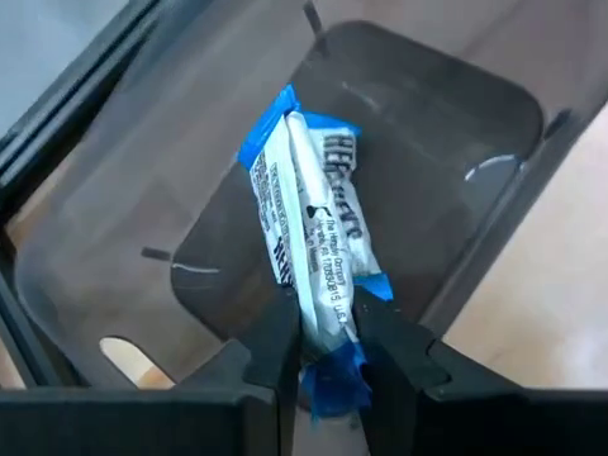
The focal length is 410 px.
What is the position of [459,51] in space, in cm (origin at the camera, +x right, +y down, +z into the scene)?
(7.5, -8.6, 20.2)

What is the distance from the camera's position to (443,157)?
0.194 metres

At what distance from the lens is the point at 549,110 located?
18.6 cm

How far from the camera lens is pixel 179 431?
3.5 cm

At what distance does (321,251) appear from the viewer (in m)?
0.097

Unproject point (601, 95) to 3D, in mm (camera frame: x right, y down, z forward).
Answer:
(128, -57, 182)

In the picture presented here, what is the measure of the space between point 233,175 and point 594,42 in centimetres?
17.9

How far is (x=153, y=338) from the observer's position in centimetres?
21.5

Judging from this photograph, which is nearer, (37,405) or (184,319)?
(37,405)

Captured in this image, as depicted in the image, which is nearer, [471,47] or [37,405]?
[37,405]

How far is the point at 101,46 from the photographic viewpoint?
242 millimetres

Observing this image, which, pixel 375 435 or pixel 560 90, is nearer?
pixel 375 435

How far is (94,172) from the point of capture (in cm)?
24.5

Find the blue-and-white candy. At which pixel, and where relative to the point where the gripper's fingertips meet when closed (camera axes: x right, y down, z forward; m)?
[312, 259], offset (-0.003, -0.013, -0.013)

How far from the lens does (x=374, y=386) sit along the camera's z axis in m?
0.080

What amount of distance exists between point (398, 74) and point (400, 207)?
0.224 ft

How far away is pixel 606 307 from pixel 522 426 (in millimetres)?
164
